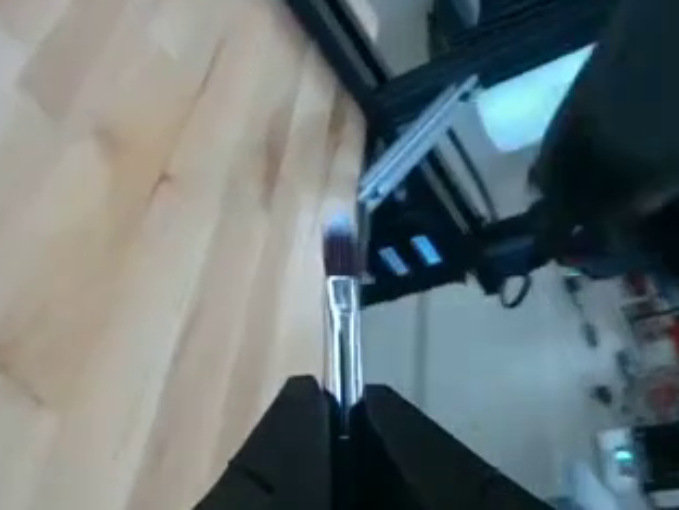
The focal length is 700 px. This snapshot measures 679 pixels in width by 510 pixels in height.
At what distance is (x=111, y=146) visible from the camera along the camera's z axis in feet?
1.159

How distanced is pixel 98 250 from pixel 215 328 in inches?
3.39

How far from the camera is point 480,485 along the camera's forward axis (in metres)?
0.072

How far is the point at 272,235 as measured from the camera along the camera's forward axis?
464 millimetres

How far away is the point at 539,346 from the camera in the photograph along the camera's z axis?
4340 mm

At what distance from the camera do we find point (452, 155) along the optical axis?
796 mm

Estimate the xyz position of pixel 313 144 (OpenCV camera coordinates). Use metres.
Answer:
(-0.022, -0.086, 0.557)

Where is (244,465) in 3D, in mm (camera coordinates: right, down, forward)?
(-10, 23, 74)

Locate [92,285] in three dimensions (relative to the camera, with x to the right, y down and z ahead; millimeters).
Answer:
(-114, 14, 314)

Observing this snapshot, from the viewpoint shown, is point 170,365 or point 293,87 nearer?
point 170,365

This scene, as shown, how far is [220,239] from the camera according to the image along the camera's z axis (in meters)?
0.411

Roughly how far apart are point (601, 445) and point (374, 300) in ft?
15.412

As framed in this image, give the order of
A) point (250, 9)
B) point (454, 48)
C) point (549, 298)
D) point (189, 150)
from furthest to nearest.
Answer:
point (549, 298) > point (454, 48) > point (250, 9) > point (189, 150)

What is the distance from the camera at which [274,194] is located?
0.484m

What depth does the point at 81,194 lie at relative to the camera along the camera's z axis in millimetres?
324

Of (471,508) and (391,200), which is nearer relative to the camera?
(471,508)

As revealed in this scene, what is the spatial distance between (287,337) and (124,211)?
0.465 ft

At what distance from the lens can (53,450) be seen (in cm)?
26.8

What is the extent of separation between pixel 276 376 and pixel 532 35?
36.9 cm

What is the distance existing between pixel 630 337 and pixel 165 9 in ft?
18.182

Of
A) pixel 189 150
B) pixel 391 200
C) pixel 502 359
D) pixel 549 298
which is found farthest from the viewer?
pixel 549 298

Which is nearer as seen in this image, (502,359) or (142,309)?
(142,309)
